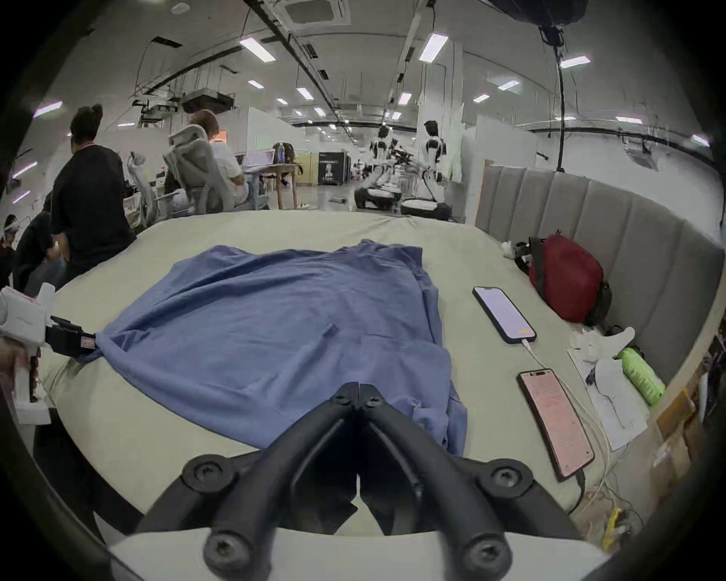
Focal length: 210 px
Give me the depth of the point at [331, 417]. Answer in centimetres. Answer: 7.5cm
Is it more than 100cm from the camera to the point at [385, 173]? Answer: yes
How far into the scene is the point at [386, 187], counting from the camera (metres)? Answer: 3.818m
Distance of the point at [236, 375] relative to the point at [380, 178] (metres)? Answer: 4.005m
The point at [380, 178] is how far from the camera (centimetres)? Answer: 356.3cm
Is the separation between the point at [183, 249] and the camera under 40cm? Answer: no
